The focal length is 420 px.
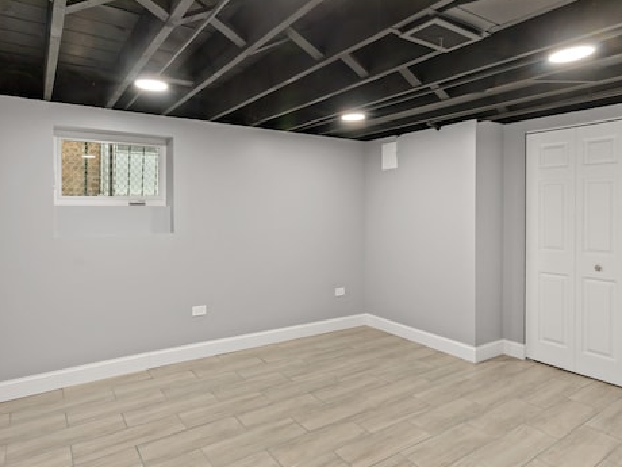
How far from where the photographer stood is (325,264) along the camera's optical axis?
15.7 ft

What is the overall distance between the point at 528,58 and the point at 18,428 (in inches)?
148

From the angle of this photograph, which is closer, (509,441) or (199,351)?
(509,441)

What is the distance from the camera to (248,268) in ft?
13.7

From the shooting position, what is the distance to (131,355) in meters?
3.49

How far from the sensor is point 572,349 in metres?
3.85

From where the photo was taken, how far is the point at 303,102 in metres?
3.11

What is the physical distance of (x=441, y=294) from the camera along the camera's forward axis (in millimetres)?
4297

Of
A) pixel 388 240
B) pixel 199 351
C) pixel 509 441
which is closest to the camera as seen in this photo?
pixel 509 441

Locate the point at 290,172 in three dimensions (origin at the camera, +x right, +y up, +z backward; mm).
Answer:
(-239, 663, -4449)

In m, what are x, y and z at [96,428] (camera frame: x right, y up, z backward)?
(-1.39, -1.25, -2.63)

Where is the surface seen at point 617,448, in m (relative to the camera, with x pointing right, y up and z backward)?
(1.79, -1.26, -2.67)

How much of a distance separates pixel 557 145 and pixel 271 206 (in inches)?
106

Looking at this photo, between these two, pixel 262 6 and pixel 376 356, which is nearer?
pixel 262 6

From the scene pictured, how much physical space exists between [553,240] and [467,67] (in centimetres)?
225

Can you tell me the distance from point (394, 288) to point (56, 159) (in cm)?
361

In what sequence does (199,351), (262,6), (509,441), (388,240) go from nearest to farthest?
(262,6)
(509,441)
(199,351)
(388,240)

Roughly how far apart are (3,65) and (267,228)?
8.48 feet

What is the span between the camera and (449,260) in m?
4.21

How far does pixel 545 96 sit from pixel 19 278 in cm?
421

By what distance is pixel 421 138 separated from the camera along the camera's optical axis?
443 centimetres

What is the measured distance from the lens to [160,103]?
3.36 m

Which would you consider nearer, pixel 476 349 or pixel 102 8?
pixel 102 8
